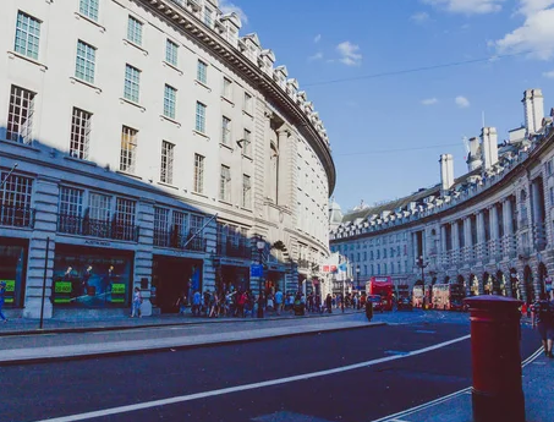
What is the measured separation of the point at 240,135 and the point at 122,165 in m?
12.3

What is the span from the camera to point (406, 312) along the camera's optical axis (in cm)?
5530

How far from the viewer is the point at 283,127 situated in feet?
162

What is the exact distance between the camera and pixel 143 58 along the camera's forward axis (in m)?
31.9

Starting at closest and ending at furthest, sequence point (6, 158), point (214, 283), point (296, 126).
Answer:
point (6, 158) → point (214, 283) → point (296, 126)

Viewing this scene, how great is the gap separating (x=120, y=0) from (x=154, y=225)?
12.9m

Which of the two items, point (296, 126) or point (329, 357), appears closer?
point (329, 357)

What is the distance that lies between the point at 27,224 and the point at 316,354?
15.9m

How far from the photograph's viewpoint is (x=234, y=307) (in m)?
35.2

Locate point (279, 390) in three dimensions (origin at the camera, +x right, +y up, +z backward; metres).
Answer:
(0.05, -2.97, -9.04)

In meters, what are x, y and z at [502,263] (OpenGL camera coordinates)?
(28.79, -6.72, -67.71)

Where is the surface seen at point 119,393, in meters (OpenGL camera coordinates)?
(-2.43, -2.81, -8.57)

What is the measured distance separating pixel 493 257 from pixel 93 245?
2292 inches

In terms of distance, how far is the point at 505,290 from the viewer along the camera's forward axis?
213ft

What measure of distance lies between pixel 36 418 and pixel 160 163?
26678 millimetres

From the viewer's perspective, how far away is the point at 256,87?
4340cm

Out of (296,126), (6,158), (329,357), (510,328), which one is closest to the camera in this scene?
(510,328)

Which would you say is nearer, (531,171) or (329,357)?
(329,357)

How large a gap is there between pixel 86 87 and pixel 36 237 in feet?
27.5

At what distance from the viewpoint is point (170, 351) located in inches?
571

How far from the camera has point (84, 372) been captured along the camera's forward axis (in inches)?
417

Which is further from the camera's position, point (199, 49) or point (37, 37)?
point (199, 49)

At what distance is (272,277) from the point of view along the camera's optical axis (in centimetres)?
4689
